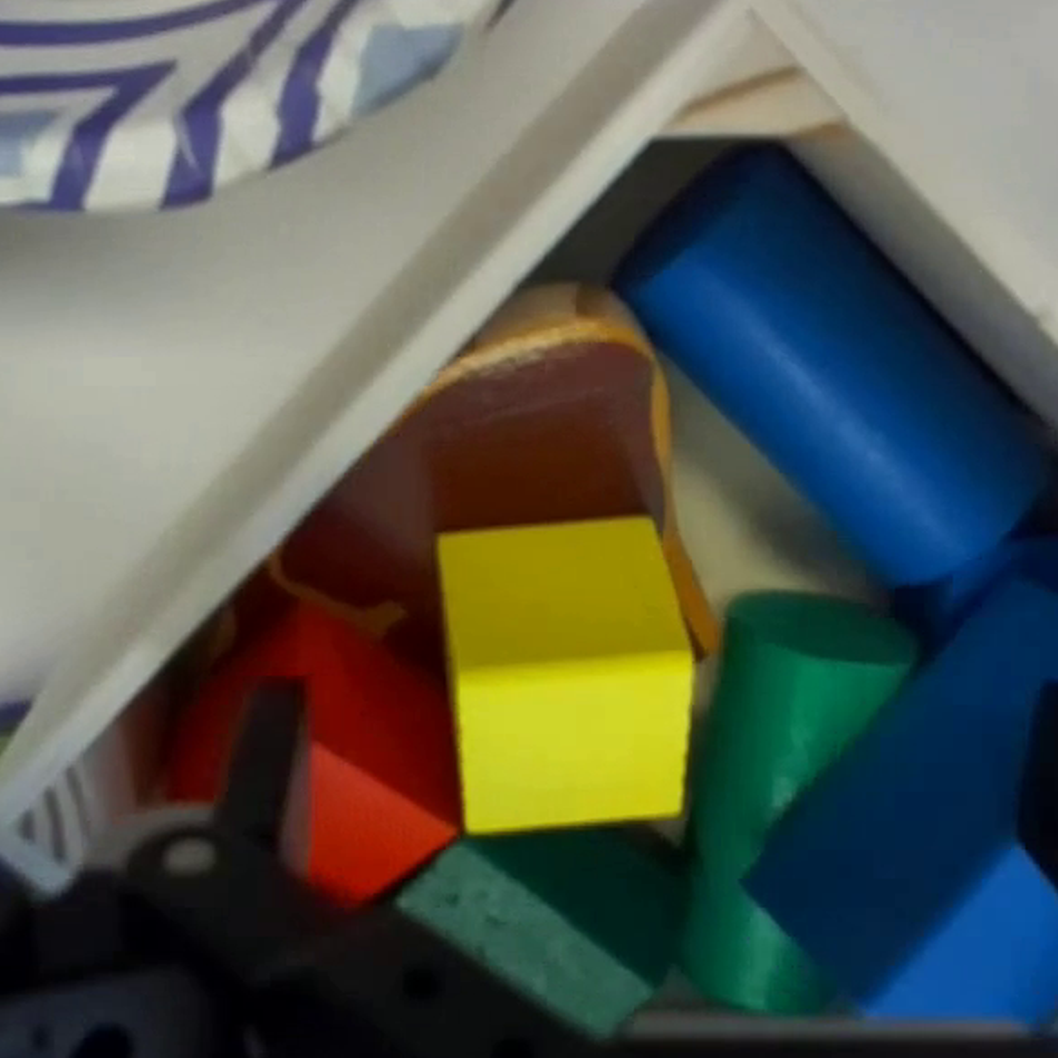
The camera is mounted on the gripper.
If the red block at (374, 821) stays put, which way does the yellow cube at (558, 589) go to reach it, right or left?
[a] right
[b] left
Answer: b
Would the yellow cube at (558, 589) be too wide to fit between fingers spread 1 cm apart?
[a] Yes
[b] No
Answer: a
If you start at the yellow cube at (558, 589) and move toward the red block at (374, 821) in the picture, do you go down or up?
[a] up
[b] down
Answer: b
